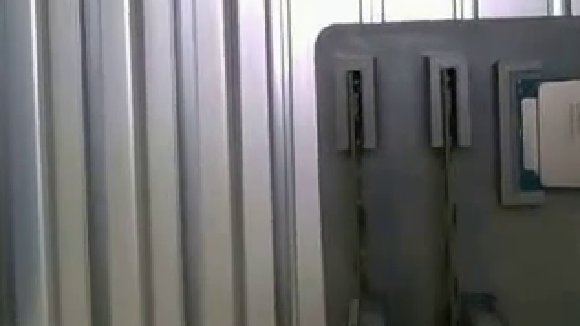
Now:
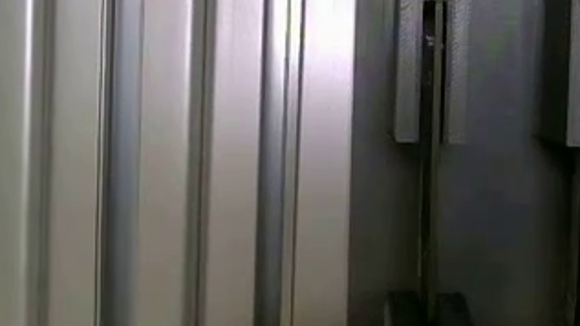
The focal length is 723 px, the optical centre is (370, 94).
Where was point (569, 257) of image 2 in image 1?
[450, 209]
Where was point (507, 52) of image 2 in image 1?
[407, 92]
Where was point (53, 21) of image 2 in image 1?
[145, 88]
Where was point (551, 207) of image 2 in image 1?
[438, 181]
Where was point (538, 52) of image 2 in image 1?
[425, 91]
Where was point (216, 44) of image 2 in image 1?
[240, 97]
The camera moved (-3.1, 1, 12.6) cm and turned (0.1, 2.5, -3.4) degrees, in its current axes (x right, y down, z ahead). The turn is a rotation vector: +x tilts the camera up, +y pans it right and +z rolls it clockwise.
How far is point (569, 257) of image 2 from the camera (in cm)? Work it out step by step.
Same point in image 1: (450, 209)
Lens distortion: small
With the camera's turn undone = (450, 209) rotated by (-0.1, -2.5, 3.4) degrees = (411, 213)
Disparity in x = 411 - 569 = -158 px
Pixels from centre = 411 - 370 = 41 px
Depth = (focal length * move right - pixels from centre * move ahead) / disparity = (723 * (-3.1) - 41 * 12.6) / (-158) = (-2241.3 - 516.6) / (-158) = -2757.9 / (-158) = 17.5 cm
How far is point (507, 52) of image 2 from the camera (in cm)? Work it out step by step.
Same point in image 1: (407, 92)
Lens distortion: small
With the camera's turn undone = (407, 92) rotated by (-0.1, -2.5, 3.4) degrees = (375, 95)
Disparity in x = 375 - 507 = -132 px
Pixels from centre = 375 - 370 = 5 px
Depth = (focal length * move right - pixels from centre * move ahead) / disparity = (723 * (-3.1) - 5 * 12.6) / (-132) = (-2241.3 - 63) / (-132) = -2304.3 / (-132) = 17.5 cm
